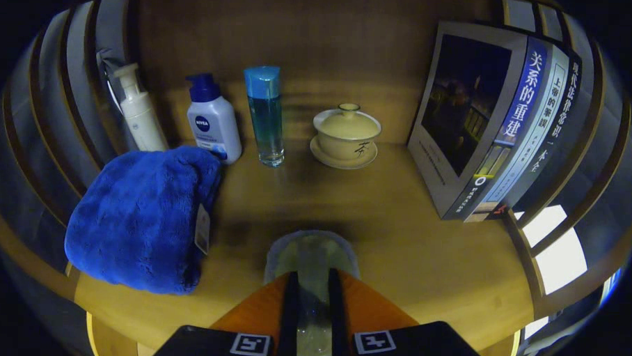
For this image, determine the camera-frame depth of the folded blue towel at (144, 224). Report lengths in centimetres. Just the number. 14.1
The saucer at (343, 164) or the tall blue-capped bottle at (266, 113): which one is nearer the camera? tall blue-capped bottle
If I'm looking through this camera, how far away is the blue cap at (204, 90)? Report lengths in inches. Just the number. 8.7
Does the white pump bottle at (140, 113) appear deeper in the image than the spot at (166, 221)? yes
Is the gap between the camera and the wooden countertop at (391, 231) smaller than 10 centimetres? no
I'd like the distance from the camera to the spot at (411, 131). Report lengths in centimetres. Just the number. 32.2
